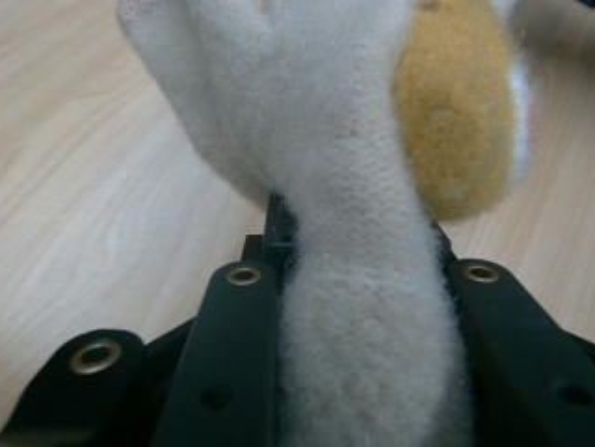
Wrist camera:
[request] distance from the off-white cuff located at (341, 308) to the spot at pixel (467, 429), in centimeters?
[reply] That's roughly 2.8 centimeters.
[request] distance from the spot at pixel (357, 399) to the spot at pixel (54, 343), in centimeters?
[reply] That's roughly 17.9 centimeters.
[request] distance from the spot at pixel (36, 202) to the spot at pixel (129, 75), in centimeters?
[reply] That's roughly 9.4 centimeters.
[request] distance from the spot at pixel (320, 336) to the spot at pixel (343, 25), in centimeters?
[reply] That's roughly 6.1 centimeters.
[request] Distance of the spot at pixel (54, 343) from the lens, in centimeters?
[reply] About 19.1 centimeters from the camera.
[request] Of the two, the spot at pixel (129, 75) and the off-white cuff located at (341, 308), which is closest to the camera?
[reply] The off-white cuff located at (341, 308) is the nearer one.
